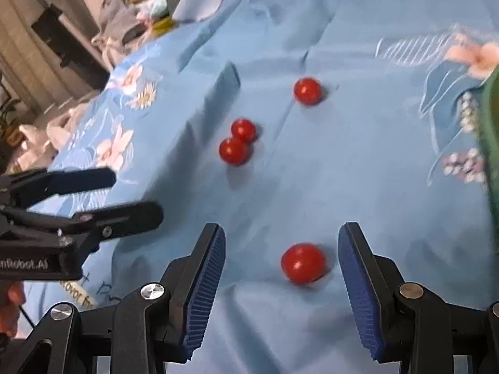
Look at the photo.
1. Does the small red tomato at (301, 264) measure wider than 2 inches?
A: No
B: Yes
A
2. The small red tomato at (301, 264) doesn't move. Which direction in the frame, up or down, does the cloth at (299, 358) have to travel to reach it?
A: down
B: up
B
